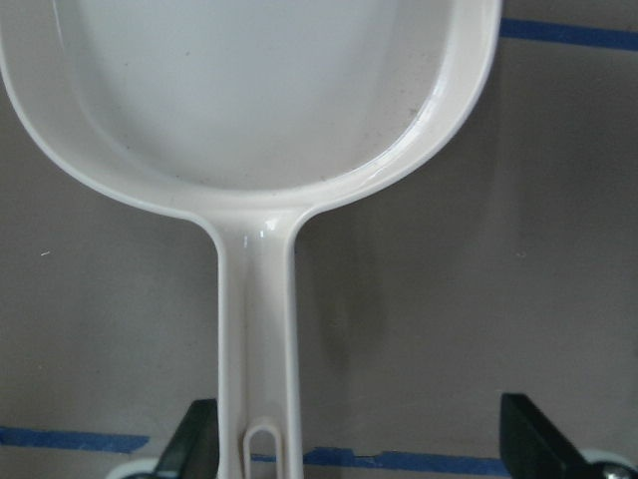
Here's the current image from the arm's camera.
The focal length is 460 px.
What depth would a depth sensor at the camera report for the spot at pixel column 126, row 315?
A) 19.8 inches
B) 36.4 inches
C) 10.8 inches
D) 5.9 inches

C

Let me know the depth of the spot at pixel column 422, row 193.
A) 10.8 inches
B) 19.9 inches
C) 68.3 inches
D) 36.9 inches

A

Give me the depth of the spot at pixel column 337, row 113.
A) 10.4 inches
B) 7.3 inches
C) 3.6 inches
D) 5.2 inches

A

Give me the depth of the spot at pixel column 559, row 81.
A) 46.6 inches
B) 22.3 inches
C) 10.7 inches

C

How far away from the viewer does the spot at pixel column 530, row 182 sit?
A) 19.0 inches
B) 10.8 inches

B

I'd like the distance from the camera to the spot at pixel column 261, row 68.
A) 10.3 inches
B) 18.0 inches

A

